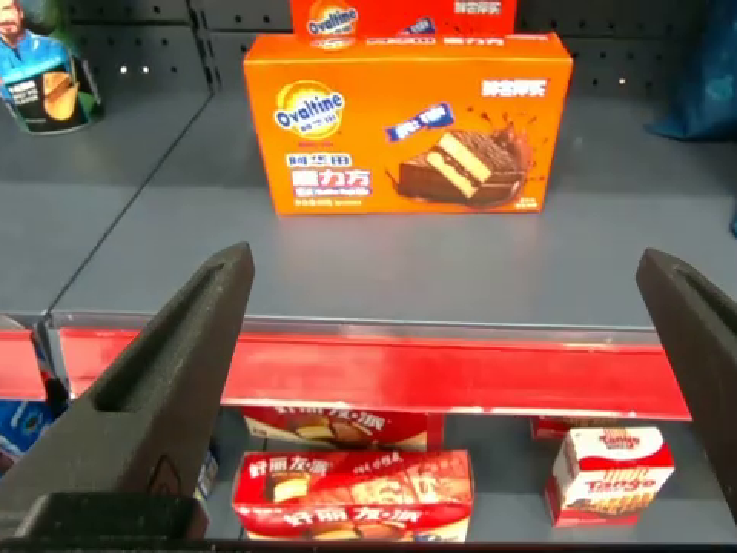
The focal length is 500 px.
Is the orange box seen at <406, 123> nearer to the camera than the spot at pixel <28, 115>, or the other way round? the orange box seen at <406, 123>
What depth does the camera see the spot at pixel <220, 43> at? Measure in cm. 48 cm
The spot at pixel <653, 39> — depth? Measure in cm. 44 cm
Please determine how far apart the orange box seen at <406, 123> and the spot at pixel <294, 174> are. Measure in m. 0.08 m
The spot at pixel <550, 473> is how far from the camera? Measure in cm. 58 cm
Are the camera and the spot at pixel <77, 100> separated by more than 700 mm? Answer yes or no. no
